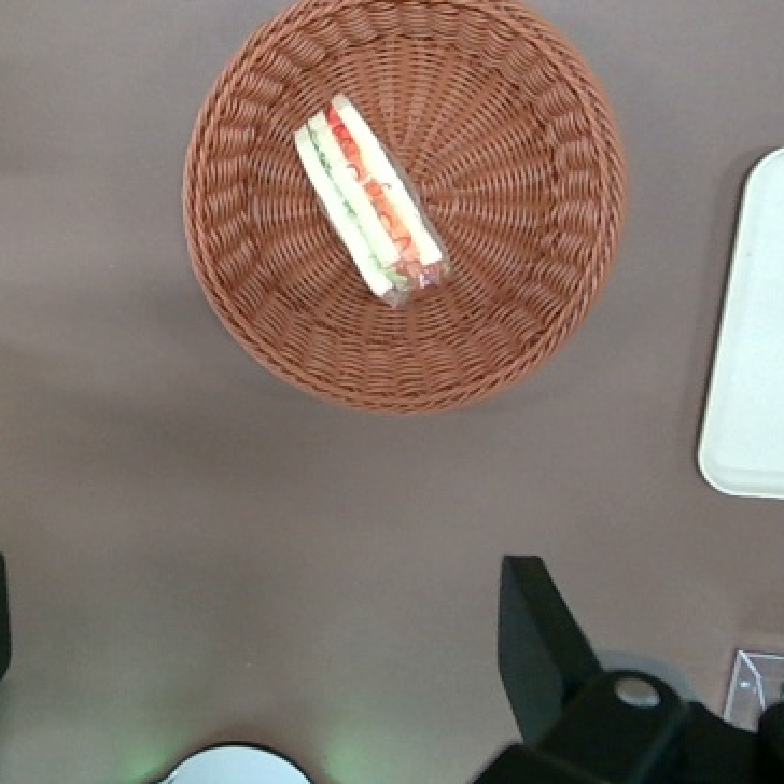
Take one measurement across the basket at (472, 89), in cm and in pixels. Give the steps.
True size ≈ 29.0 cm
Edges: (184, 193), (623, 193)
Apparent size = 623 - 184 = 439 px
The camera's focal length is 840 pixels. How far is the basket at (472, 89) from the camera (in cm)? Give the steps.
Distance = focal length · true size / apparent size = 840 · 29.0 / 439 = 55.5 cm
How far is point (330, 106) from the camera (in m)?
0.560
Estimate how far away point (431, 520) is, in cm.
66.6
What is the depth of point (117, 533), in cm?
68.4
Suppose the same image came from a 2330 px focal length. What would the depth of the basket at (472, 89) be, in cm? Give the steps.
Distance = focal length · true size / apparent size = 2330 · 29.0 / 439 = 153.9 cm
